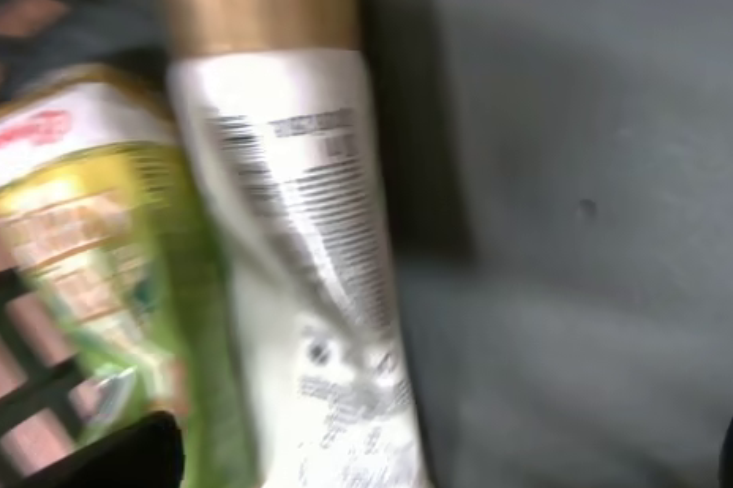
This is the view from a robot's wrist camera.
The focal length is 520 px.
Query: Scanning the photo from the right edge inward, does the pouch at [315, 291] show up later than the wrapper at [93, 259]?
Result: no
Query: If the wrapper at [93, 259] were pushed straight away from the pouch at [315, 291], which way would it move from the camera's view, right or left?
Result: left
